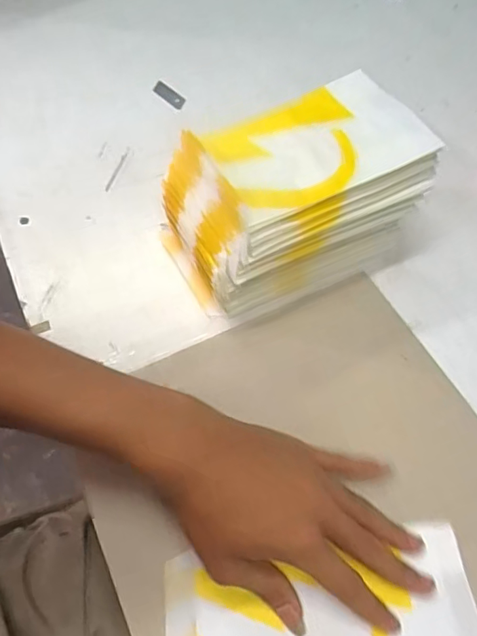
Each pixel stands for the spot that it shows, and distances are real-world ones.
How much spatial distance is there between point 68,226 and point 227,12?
0.332 meters

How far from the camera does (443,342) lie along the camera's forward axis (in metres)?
0.418

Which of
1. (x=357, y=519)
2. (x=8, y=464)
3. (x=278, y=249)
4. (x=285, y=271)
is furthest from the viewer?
(x=8, y=464)

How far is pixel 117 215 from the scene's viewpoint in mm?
491

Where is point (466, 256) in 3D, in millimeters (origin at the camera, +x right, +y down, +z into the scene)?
(205, -55, 458)

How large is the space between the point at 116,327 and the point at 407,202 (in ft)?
0.842

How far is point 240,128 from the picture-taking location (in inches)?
15.86

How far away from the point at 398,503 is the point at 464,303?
0.598 ft

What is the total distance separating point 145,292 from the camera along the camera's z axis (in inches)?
17.48

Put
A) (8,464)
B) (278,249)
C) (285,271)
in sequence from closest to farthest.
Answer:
(278,249), (285,271), (8,464)

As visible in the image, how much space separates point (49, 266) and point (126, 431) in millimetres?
231

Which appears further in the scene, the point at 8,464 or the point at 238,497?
the point at 8,464

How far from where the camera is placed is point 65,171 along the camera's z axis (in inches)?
20.60

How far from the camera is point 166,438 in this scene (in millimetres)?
291

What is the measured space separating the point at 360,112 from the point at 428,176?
74 mm

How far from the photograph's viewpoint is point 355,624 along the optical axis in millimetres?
311

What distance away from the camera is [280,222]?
358mm

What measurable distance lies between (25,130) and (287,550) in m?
0.500

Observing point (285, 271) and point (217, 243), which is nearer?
point (217, 243)

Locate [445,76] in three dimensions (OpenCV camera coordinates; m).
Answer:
(0.235, -0.274, 0.579)

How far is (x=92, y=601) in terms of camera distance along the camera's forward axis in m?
0.392

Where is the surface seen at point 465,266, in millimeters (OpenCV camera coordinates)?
(201, -46, 453)

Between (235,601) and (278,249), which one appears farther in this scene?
(278,249)
